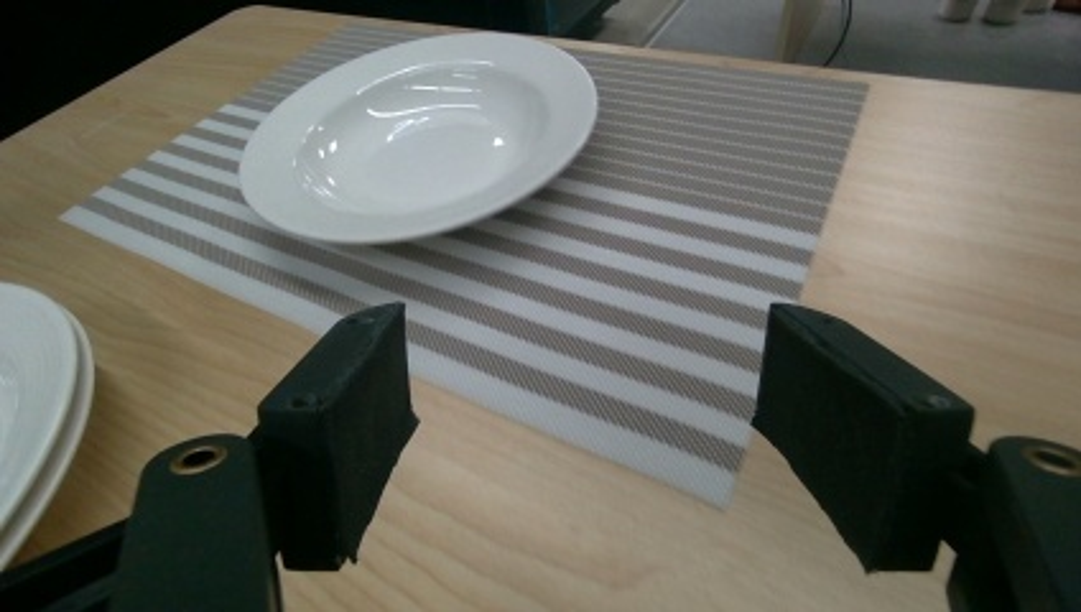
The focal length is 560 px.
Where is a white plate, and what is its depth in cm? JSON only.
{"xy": [437, 128], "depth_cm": 36.7}
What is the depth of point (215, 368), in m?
0.27
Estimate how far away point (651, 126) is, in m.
0.35
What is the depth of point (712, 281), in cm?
26.2
